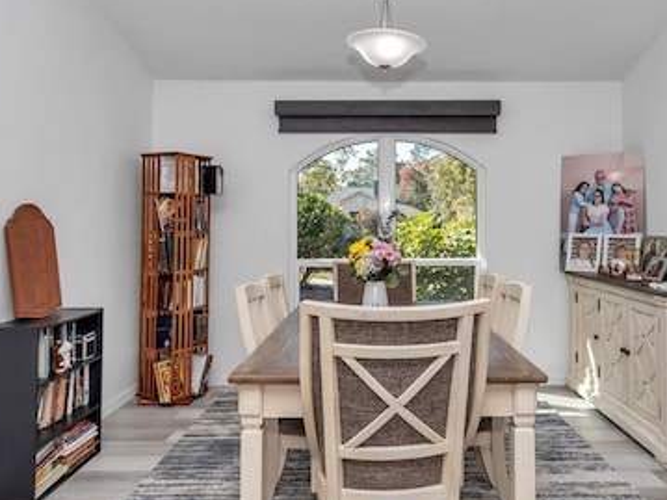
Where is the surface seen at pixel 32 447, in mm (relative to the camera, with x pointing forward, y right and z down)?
(2902, -1330, 869)

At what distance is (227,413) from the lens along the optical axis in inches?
168

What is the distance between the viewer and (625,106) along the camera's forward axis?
4.84 metres

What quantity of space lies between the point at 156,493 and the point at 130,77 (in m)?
3.06

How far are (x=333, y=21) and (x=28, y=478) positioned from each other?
123 inches

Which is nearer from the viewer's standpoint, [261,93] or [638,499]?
[638,499]

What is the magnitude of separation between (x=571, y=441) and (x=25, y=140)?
343cm

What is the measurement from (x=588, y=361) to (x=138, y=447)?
122 inches

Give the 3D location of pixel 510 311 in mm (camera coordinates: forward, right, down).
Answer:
(2730, 814, 278)

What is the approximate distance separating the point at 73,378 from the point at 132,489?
0.67m

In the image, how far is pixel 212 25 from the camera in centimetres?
419

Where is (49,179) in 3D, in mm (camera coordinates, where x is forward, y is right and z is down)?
(3507, -1571, -404)

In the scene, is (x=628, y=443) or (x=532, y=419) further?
(x=628, y=443)

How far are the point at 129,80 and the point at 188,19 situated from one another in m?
0.79

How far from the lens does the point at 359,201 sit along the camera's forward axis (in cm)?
523

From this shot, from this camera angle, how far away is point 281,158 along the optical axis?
516cm

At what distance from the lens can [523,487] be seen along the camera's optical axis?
1.92 meters

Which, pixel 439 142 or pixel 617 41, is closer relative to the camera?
pixel 617 41

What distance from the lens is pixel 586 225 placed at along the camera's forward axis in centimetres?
473

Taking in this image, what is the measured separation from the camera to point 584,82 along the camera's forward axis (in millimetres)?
4924

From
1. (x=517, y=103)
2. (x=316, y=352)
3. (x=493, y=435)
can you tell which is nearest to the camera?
(x=316, y=352)

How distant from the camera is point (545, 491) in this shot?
2824 mm

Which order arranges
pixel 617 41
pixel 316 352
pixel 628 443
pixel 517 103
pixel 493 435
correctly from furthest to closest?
1. pixel 517 103
2. pixel 617 41
3. pixel 628 443
4. pixel 493 435
5. pixel 316 352
